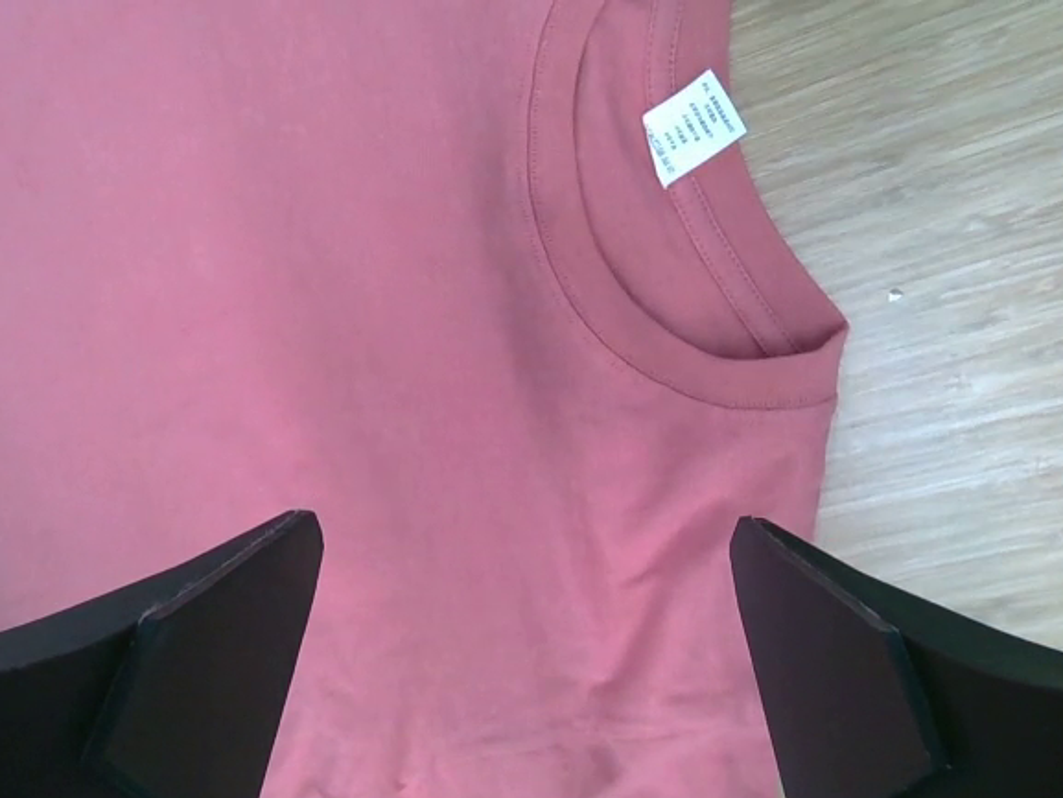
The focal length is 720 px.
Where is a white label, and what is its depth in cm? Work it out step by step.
Location: (697, 120)
Edge pixels: (652, 152), (730, 100)
Size in pixels = sqrt((730 - 652)**2 + (152 - 100)**2) = 94 px
Physical size ~ 3.2 cm
Distance from the camera = focal length * physical size / size in pixels = 720 * 3.2 / 94 = 24.5 cm
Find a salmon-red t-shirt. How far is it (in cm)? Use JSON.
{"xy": [356, 262], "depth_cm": 30.0}
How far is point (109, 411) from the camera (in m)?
0.34
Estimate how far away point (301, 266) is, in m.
0.31
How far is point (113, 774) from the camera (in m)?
0.08
